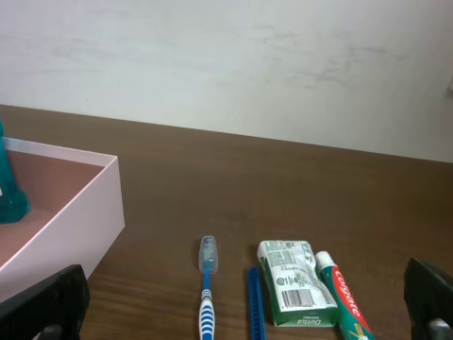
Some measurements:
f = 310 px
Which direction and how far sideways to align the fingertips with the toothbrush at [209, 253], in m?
0.026m to the left
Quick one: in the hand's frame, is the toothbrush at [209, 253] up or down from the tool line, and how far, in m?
0.132m down
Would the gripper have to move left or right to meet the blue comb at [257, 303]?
Right
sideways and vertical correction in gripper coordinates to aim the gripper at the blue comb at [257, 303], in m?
0.020m to the right and 0.152m down
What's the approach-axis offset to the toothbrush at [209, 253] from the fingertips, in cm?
17.0cm
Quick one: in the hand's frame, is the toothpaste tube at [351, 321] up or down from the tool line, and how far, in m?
0.151m down
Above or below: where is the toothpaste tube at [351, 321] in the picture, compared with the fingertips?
Below
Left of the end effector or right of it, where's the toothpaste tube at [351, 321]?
Right
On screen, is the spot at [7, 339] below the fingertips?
Yes
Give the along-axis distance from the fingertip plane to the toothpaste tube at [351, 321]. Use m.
0.108m
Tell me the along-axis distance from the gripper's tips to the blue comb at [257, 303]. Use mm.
127mm
